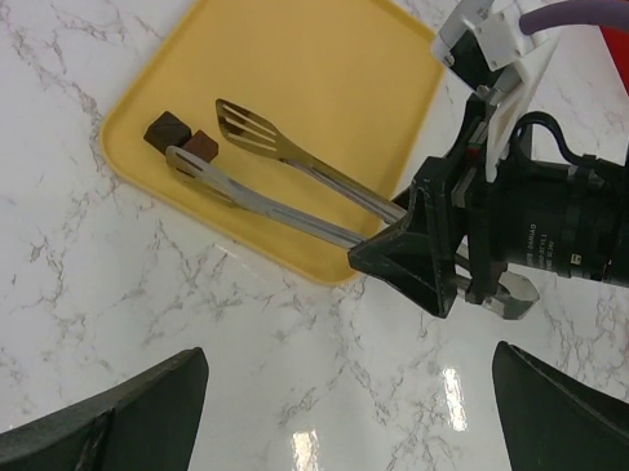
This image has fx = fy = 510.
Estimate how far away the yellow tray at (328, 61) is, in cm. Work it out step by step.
True span: about 22.3 cm
Opposite edges: (166, 40), (404, 166)
Apparent span = sqrt((404 - 166)^2 + (166 - 40)^2) = 269 px
Depth = focal length * true span / apparent span = 510 * 22.3 / 269 = 42.3 cm
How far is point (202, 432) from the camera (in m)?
0.345
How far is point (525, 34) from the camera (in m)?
0.201
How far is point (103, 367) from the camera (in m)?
0.331
